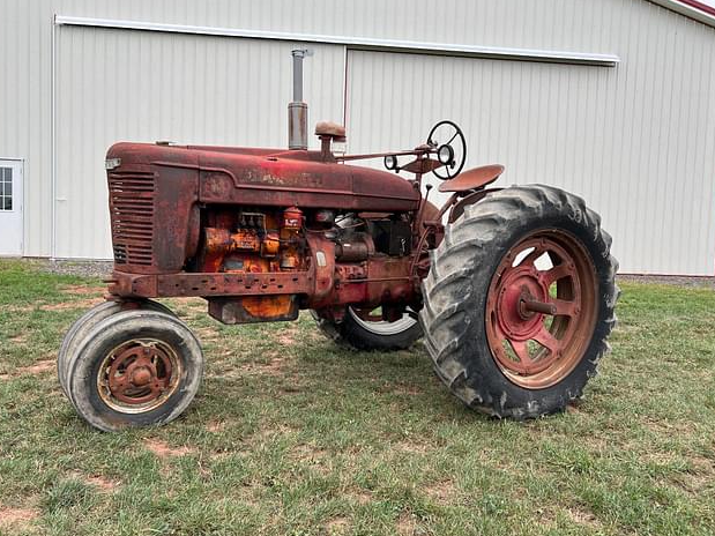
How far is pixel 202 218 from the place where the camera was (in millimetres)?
3482

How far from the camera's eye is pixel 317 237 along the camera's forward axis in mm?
3826

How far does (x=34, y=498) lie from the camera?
2.44 m

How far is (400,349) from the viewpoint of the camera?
16.9 feet

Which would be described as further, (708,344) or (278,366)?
(708,344)

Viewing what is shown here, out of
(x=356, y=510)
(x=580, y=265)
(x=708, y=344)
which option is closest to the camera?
(x=356, y=510)

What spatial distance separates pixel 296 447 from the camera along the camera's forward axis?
9.94 feet

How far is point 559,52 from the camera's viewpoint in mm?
11525

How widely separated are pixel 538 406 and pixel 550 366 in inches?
15.4

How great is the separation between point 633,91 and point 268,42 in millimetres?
6809

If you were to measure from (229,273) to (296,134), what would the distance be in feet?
3.67

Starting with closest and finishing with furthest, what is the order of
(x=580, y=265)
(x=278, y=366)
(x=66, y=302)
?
(x=580, y=265), (x=278, y=366), (x=66, y=302)

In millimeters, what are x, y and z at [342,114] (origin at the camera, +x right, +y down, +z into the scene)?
(-270, -2752, 11379)

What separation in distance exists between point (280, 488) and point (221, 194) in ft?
5.17

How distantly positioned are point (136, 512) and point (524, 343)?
2.44m

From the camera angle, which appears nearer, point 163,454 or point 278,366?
point 163,454

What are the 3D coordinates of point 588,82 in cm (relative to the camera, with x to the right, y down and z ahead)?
(428, -344, 1176)

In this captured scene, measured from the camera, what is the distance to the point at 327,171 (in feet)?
12.5

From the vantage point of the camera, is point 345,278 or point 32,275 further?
point 32,275

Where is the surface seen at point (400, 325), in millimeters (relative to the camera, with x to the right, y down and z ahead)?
(349, 467, 5176)

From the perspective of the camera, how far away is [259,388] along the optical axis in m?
4.00

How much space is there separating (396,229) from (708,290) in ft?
26.8

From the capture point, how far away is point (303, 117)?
4.11 metres
